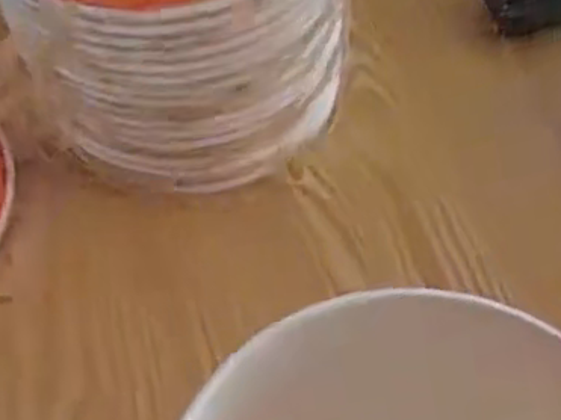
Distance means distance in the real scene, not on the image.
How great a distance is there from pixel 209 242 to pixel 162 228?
0.084ft

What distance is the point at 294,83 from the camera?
0.435m

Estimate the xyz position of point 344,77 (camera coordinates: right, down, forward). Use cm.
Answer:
(3.6, -7.2, 50.9)

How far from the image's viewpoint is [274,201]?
1.563ft

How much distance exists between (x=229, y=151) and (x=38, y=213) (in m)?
0.105

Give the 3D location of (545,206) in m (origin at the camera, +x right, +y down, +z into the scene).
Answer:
(0.139, -0.002, 0.470)

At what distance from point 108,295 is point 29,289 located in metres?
0.038

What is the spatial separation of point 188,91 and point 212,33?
0.034 meters

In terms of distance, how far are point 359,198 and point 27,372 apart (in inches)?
7.32

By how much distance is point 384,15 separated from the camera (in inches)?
20.77

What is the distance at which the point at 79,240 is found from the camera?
46.8 centimetres

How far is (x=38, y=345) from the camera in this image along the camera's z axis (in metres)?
0.437

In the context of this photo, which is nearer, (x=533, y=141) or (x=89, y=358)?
(x=89, y=358)

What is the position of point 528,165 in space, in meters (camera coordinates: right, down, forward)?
(0.133, -0.024, 0.482)

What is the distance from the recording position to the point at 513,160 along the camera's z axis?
48.4cm

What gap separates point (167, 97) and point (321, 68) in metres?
0.082

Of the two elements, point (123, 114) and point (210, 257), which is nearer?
point (123, 114)

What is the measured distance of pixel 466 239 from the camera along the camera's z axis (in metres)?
0.463

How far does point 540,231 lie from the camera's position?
1.518 ft

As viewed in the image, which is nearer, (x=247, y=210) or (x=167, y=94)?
(x=167, y=94)

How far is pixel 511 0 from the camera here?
53.0 centimetres
